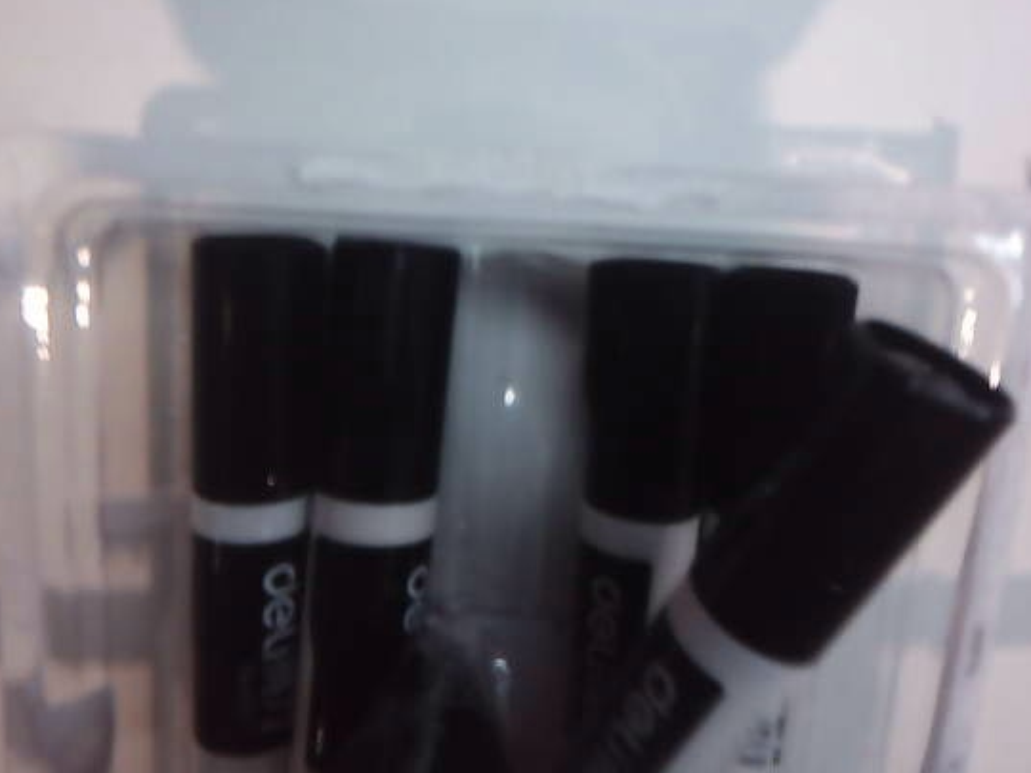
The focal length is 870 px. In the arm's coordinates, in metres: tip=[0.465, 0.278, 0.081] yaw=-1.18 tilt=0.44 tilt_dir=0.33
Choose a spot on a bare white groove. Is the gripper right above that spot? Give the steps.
Bare white groove: at (510, 426)
Going straight down, the gripper lands at: (450, 570)
Error right in the image ≈ 0.008 m
Error up in the image ≈ 0.020 m
Image right, in the arm's axes = (cos(yaw), sin(yaw)) = (cos(-1.18), sin(-1.18)) = (0.381, -0.925)
Image up, in the arm's axes = (-sin(yaw), cos(yaw)) = (0.925, 0.381)
Move = error right × image right + error up × image up = 0.008 × (0.381, -0.925) + 0.020 × (0.925, 0.381) = (0.022, 0.000) m
New position = tip + move = (0.465, 0.278) + (0.022, 0.000) = (0.487, 0.278) m
Distance to move = √(0.022² + 0.000²) = 0.022 m
Lined up (within 0.02 m)? 0.022 ≥ 0.02, so no
